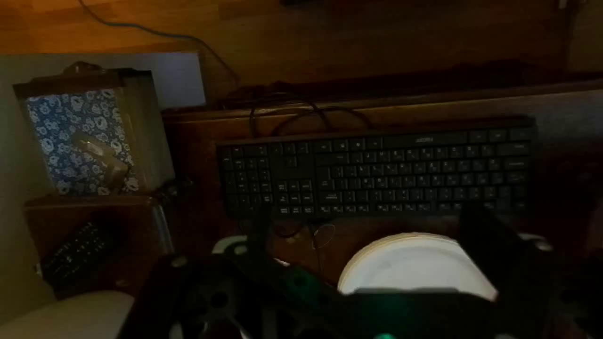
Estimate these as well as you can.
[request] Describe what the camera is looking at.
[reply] A black keyboard lies on a dark wooden surface, with a round white object below it and dark gripper parts along the bottom edge. To the left is a box with a blue and white patterned panel, and a small black object with buttons sits near it. A wooden floor shows at the top.
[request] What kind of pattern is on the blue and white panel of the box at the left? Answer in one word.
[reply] Floral
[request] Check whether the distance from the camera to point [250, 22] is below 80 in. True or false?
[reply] True.
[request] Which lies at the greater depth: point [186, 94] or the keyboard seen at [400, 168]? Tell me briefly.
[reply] Looks like point [186, 94].
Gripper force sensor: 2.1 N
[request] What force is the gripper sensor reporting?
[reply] The gripper force sensor reports 2.1 N.
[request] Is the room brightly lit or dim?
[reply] Dim
